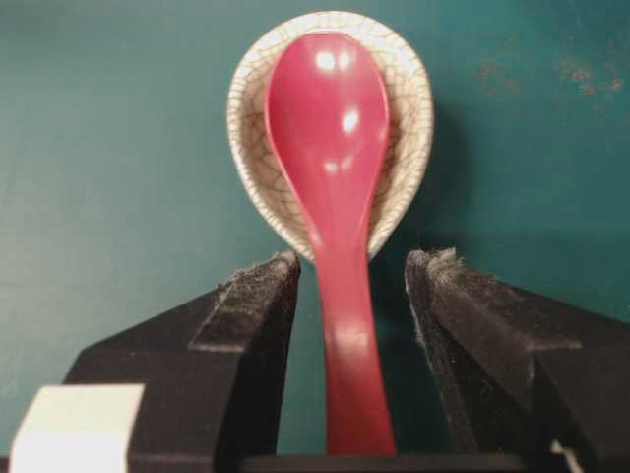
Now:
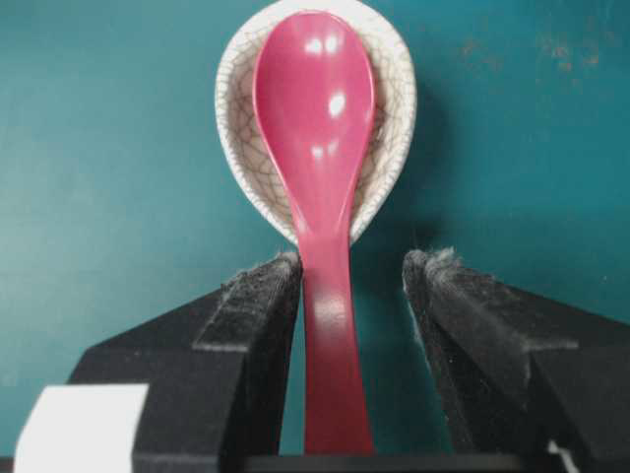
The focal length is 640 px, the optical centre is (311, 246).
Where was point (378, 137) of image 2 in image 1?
[394, 154]
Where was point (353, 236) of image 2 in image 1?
[371, 252]
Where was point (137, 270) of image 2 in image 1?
[144, 287]
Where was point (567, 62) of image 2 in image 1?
[588, 85]
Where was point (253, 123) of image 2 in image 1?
[265, 140]
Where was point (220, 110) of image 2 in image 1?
[233, 126]
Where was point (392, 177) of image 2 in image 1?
[409, 193]
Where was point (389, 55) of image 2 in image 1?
[404, 71]
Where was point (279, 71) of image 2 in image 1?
[294, 87]
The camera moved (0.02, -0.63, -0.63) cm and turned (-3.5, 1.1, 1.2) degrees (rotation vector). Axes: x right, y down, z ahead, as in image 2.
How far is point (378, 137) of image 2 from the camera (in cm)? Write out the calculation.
Match in image 1: (394, 154)
Lens distortion: small
Corrected for the turn = (394, 154) rotated by (3.5, -1.1, -1.2) degrees = (380, 112)
Disparity in y = 112 - 137 = -25 px
Pixels from centre = 112 - 246 = -134 px
Depth = (focal length * move down - pixels from centre * move ahead) / disparity = (640 * (-0.63) - (-134) * (-0.63)) / (-25) = (-403.2 - 84.42) / (-25) = -487.62 / (-25) = 19.5 cm
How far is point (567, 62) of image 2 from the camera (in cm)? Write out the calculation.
Match in image 1: (588, 85)
Lens distortion: small
Corrected for the turn = (588, 85) rotated by (3.5, -1.1, -1.2) degrees = (574, 38)
Disparity in y = 38 - 62 = -24 px
Pixels from centre = 38 - 246 = -208 px
Depth = (focal length * move down - pixels from centre * move ahead) / disparity = (640 * (-0.63) - (-208) * (-0.63)) / (-24) = (-403.2 - 131.04) / (-24) = -534.24 / (-24) = 22.3 cm
